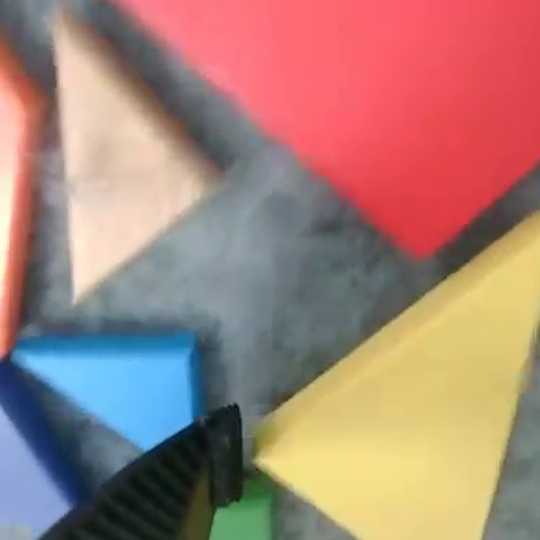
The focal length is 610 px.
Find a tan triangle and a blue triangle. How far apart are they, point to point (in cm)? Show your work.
Tan triangle: pixel (137, 174), depth: about 9.8 cm
Blue triangle: pixel (137, 383), depth: about 11.7 cm
Offset in the image plane: about 3.5 cm
Depth offset = 11.7 - 9.8 = 1.9 cm
Total distance = sqrt(offset in the image plane^2 + depth offset^2) = sqrt(3.5^2 + 1.9^2) = 4.0 cm
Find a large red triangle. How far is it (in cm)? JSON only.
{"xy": [423, 103], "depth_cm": 9.1}
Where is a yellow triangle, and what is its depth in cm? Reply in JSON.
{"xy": [391, 443], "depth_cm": 11.0}
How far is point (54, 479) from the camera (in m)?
0.130
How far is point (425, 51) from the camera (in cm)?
8.8
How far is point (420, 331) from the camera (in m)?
0.100
